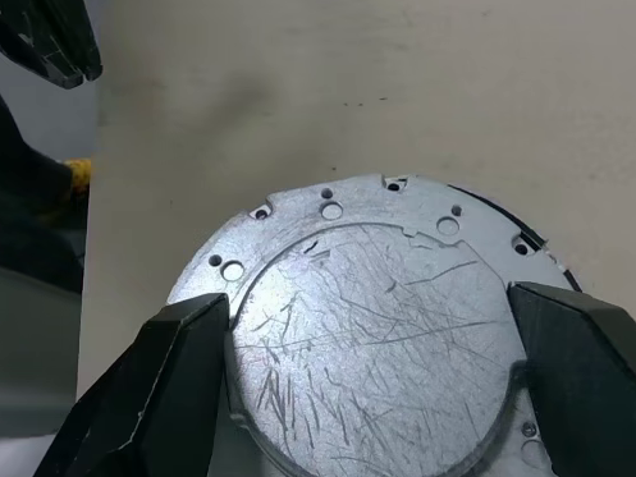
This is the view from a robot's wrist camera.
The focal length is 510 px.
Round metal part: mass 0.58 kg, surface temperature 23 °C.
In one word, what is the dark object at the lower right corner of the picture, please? Finger
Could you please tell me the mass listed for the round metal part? 0.58 kg
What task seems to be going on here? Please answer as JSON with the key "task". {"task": "gripping a round metal disc"}
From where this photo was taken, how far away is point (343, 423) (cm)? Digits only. 8.8
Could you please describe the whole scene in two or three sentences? A round, silvery metal piece with a scratched face and small holes around its rim lies on a plain beige surface. Two dark gripper fingers reach in from the lower left and lower right, one on each side of it. Along the left edge, past the beige surface, there are dark and grey shapes and a small patch of yellow.
